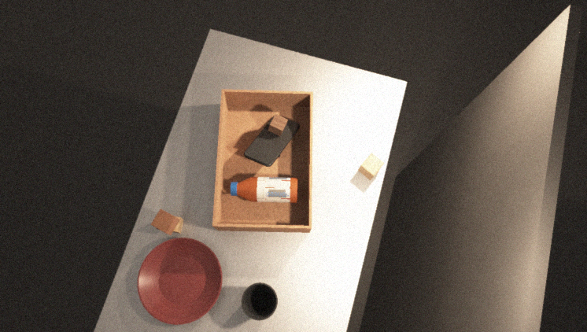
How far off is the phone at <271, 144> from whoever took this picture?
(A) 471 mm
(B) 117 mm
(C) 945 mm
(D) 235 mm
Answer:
(C)
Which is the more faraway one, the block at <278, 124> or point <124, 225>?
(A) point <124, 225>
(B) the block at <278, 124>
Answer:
(A)
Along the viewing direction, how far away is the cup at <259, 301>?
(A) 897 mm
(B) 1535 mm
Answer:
(A)
